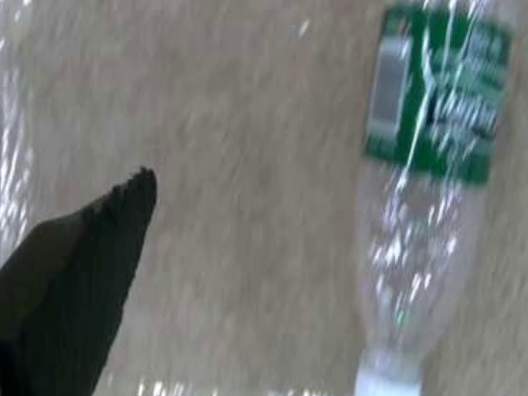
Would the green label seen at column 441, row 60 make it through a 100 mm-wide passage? Yes.
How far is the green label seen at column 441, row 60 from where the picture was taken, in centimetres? Around 19.6 cm.
